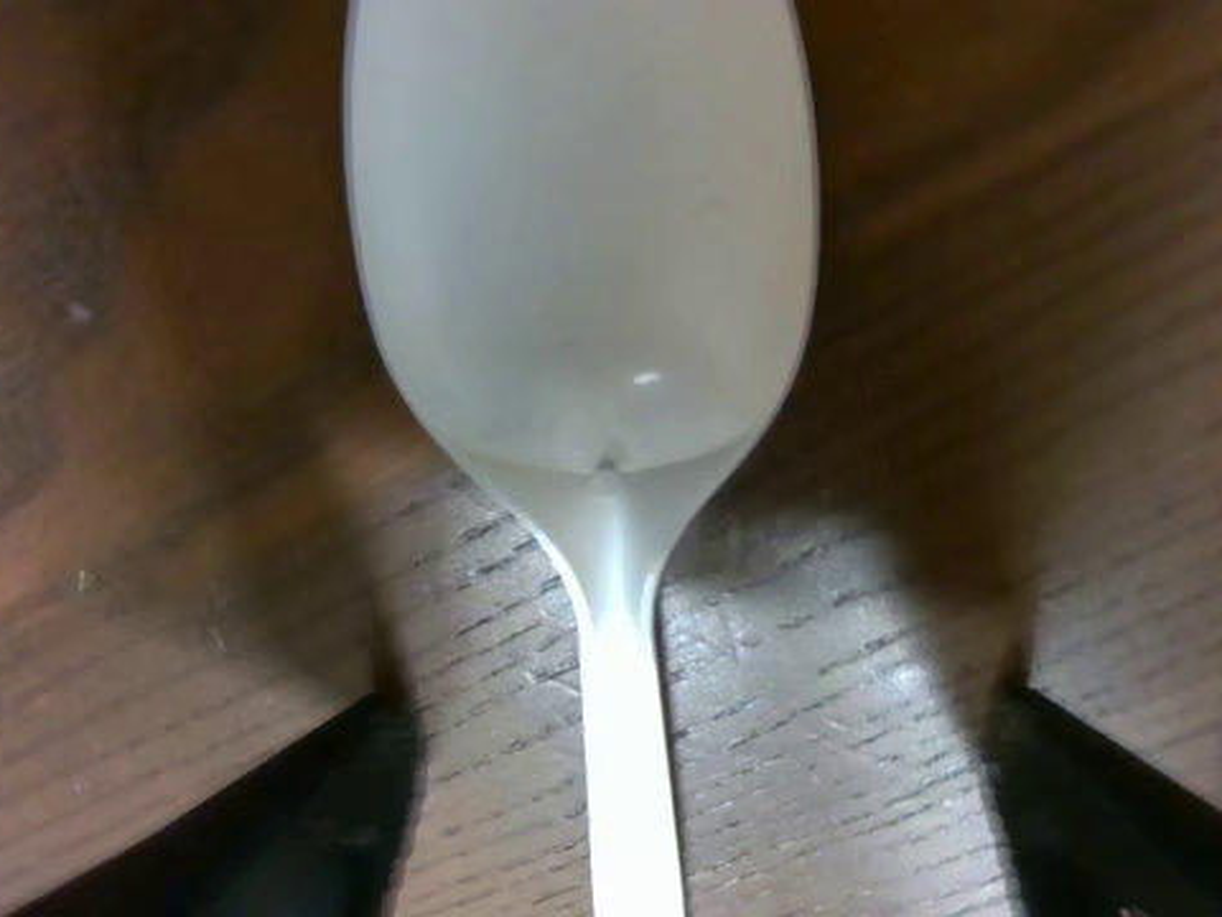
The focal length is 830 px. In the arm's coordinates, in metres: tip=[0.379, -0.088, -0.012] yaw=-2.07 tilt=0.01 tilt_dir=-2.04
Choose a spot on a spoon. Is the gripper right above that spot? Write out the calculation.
Spoon: pixel (579, 131)
Where the gripper would land: (685, 748)
Offset right in the picture ≈ -0.009 m
Offset up in the picture ≈ 0.067 m
Picture right, in the arm's axes = (cos(yaw), sin(yaw)) = (cos(-2.07), sin(-2.07)) = (-0.479, -0.878)
Picture up, in the arm's axes = (-sin(yaw), cos(yaw)) = (0.878, -0.479)
Move = offset right × picture right + offset up × picture up = -0.009 × (-0.479, -0.878) + 0.067 × (0.878, -0.479) = (0.063, -0.024) m
Goal = tip + move = (0.379, -0.088) + (0.063, -0.024) = (0.442, -0.112) m
Distance to move = √(0.063² + (-0.024)²) = 0.067 m
Lined up (within 0.02 m)? 0.067 ≥ 0.02, so no
